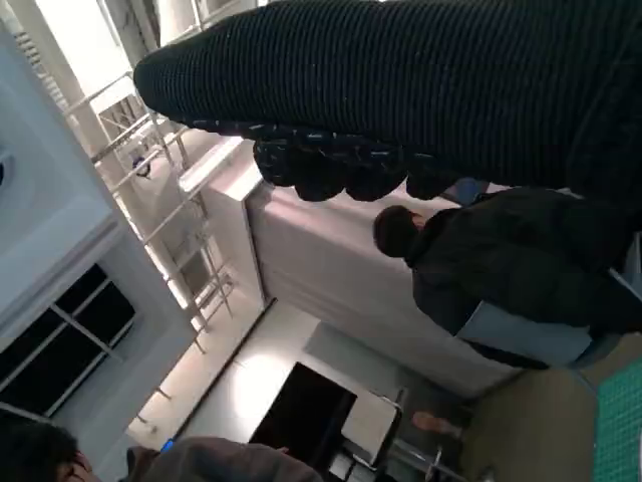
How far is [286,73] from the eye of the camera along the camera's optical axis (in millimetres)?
68

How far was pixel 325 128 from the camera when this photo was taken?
0.070 metres

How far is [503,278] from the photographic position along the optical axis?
0.770 m

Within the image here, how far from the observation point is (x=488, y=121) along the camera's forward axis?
0.189 ft

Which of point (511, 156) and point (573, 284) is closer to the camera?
point (511, 156)

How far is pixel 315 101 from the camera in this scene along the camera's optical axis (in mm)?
67

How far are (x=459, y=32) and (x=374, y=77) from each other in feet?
0.044

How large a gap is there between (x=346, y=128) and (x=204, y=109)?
29 mm

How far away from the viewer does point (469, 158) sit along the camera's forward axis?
0.202 feet

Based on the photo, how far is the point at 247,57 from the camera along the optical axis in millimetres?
71

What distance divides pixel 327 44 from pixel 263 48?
0.040ft

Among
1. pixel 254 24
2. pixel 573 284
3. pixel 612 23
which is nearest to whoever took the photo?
pixel 612 23

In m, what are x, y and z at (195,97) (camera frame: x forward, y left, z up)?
(0.077, 0.024, 0.027)

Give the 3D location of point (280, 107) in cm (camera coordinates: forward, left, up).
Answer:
(7.1, 0.7, 2.3)

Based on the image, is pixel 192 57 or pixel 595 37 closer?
pixel 595 37

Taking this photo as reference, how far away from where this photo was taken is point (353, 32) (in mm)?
63

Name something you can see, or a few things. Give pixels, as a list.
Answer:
- seated person [502, 272]

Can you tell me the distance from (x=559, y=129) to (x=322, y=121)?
0.116 ft
